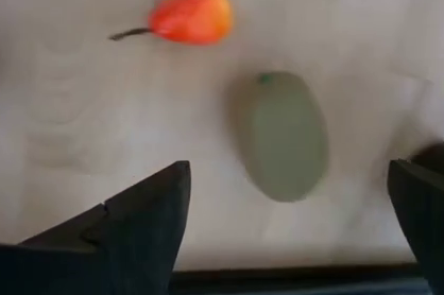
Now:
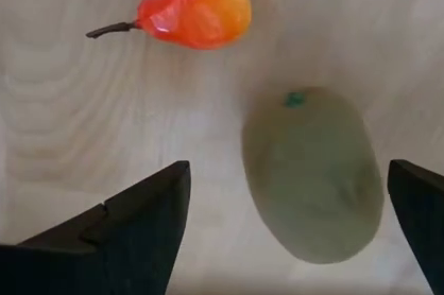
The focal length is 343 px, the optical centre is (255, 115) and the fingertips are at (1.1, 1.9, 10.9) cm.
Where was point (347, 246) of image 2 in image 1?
[308, 183]
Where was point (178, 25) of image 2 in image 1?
[183, 29]
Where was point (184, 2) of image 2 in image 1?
[187, 12]
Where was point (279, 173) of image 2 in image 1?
[259, 134]
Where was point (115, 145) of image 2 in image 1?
[121, 131]
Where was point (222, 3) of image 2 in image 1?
[213, 13]
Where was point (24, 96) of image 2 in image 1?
[51, 91]
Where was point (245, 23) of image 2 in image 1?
[229, 27]
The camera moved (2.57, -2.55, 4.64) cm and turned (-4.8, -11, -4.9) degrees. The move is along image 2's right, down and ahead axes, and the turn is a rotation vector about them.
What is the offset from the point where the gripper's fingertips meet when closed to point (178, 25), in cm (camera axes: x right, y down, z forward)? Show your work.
In image 1: (183, 29)
Lens distortion: small
Corrected for the turn = (183, 29) rotated by (4.8, 11, 4.9) degrees = (258, -3)
Shift in x = 258 - 178 = 80 px
Pixels from centre = 258 - 255 = 3 px
Depth = (focal length · move right - pixels from centre · move ahead) / shift = (343 · 2.57 - 3 · 4.64) / 80 = (881.51 - 13.92) / 80 = 867.59 / 80 = 10.8 cm
Right of the camera = (x - centre x) · depth / focal length = (178 - 255) · 10.8 / 343 = -2.4 cm
Down from the camera = (y - centre y) · depth / focal length = (25 - 115) · 10.8 / 343 = -2.8 cm
From the fingertips = (right, down, depth) - fingertips = (-2.4, -2.8, 10.8) - (1.1, 1.9, 10.9) = (-3.5, -4.7, -0.1) cm
Between the fingers? no
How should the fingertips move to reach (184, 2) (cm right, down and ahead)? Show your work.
In image 1: (187, 12)
Lens distortion: small
Corrected for the turn = (187, 12) rotated by (4.8, 11, 4.9) degrees = (263, -21)
Shift in x = 263 - 184 = 79 px
Pixels from centre = 263 - 255 = 8 px
Depth = (focal length · move right - pixels from centre · move ahead) / shift = (343 · 2.57 - 8 · 4.64) / 79 = (881.51 - 37.12) / 79 = 844.39 / 79 = 10.7 cm
Right of the camera = (x - centre x) · depth / focal length = (184 - 255) · 10.7 / 343 = -2.2 cm
Down from the camera = (y - centre y) · depth / focal length = (2 - 115) · 10.7 / 343 = -3.5 cm
From the fingertips = (right, down, depth) - fingertips = (-2.2, -3.5, 10.7) - (1.1, 1.9, 10.9) = (-3.3, -5.4, -0.2) cm
Between the fingers? no
